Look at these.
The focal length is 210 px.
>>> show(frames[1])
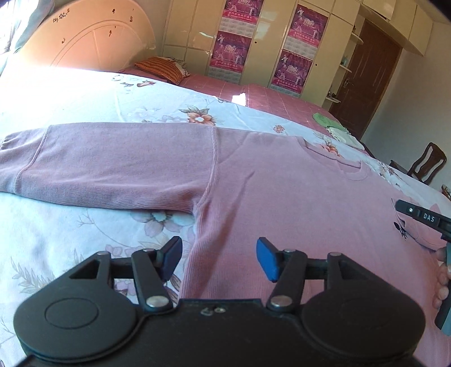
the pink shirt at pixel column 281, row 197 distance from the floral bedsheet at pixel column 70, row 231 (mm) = 245
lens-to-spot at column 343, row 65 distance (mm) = 2114
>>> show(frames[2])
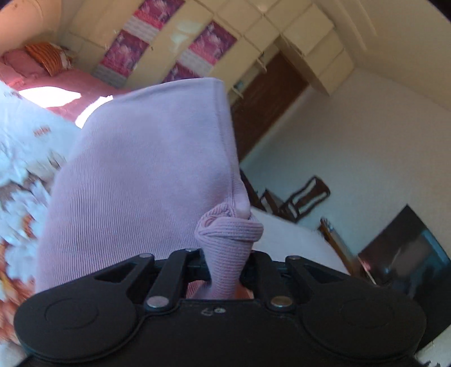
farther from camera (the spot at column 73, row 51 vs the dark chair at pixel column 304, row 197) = dark chair at pixel column 304, row 197
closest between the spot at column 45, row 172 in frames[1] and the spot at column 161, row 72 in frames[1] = spot at column 45, row 172 in frames[1]
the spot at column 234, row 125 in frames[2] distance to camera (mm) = 3141
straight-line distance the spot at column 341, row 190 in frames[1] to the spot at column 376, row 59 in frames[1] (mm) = 3341
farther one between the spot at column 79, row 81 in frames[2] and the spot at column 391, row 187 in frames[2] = spot at column 391, row 187 in frames[2]
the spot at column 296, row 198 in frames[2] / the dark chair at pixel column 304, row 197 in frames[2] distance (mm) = 123
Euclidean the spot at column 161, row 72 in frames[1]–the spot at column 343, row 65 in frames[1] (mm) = 2405
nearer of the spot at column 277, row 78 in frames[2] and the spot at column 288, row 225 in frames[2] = spot at column 288, row 225 in frames[2]
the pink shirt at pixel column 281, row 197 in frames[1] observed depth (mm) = 263
